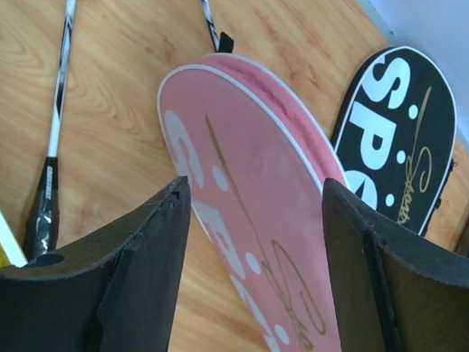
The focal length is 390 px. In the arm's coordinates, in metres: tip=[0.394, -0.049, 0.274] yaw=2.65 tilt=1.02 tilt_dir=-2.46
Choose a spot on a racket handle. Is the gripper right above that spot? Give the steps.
Racket handle: at (40, 238)
Going straight down, the gripper lands at: (105, 157)
Offset right in the picture ≈ -0.055 m
Offset up in the picture ≈ -0.066 m
Picture right, in the arm's axes = (cos(yaw), sin(yaw)) = (cos(2.65), sin(2.65)) = (-0.882, 0.472)
Picture up, in the arm's axes = (-sin(yaw), cos(yaw)) = (-0.472, -0.882)
Move = offset right × picture right + offset up × picture up = -0.055 × (-0.882, 0.472) + (-0.066) × (-0.472, -0.882) = (0.080, 0.032) m
Target = tip + move = (0.394, -0.049) + (0.080, 0.032) = (0.474, -0.017) m
Distance to move = √(0.080² + 0.032²) = 0.086 m
Lined up (within 0.02 m)? 0.086 ≥ 0.02, so no
